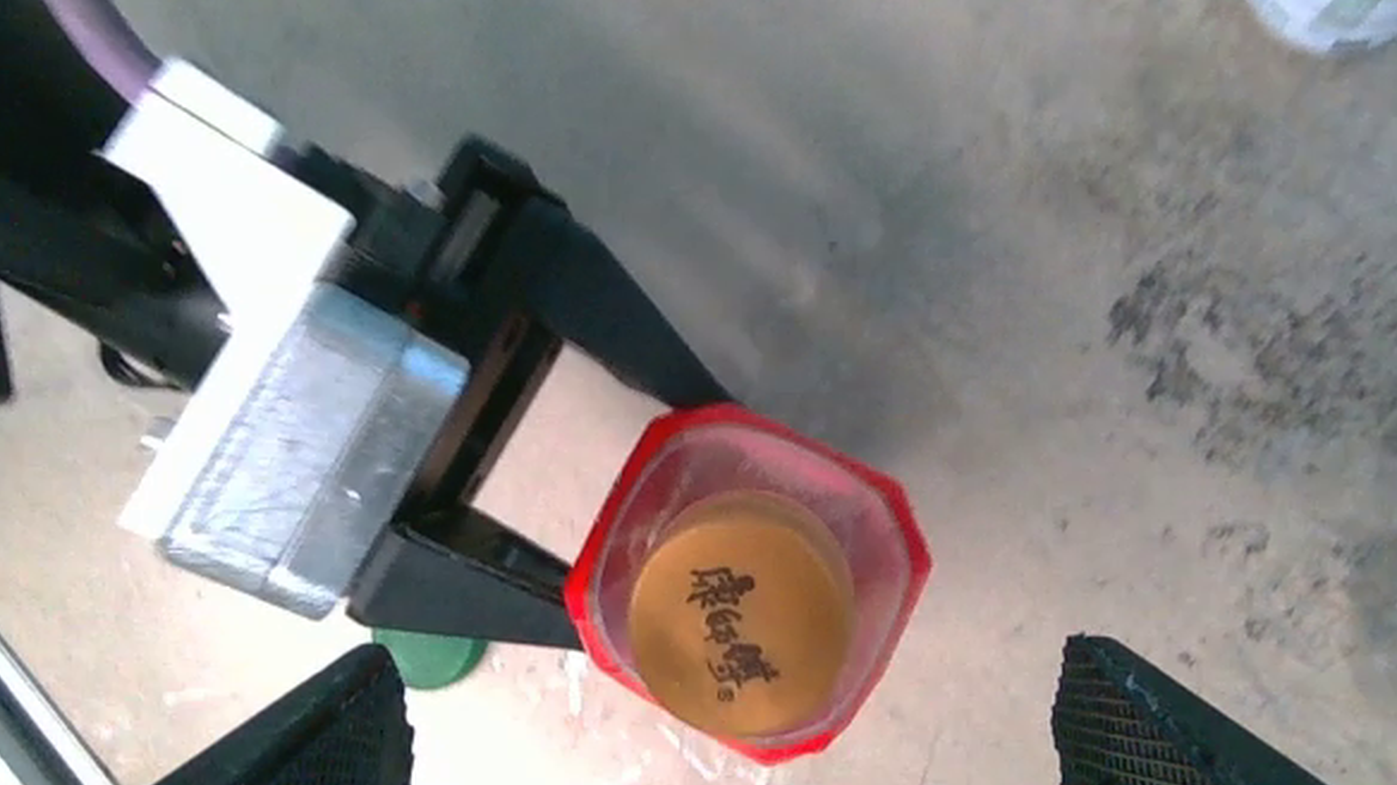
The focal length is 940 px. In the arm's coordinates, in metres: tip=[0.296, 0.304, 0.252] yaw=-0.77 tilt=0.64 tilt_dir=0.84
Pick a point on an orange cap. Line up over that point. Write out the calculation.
Orange cap: at (742, 611)
Spot straight below the gripper: (740, 648)
Offset right in the image ≈ 0.001 m
Offset up in the image ≈ 0.005 m
Image right, in the arm's axes = (cos(yaw), sin(yaw)) = (cos(-0.77), sin(-0.77)) = (0.718, -0.696)
Image up, in the arm's axes = (-sin(yaw), cos(yaw)) = (0.696, 0.718)
Move = offset right · image right + offset up · image up = 0.001 · (0.718, -0.696) + 0.005 · (0.696, 0.718) = (0.004, 0.003) m
Target = tip + move = (0.296, 0.304) + (0.004, 0.003) = (0.300, 0.307) m
Distance to move = √(0.004² + 0.003²) = 0.005 m
Lined up already (within 0.02 m)? 0.005 < 0.02, so yes
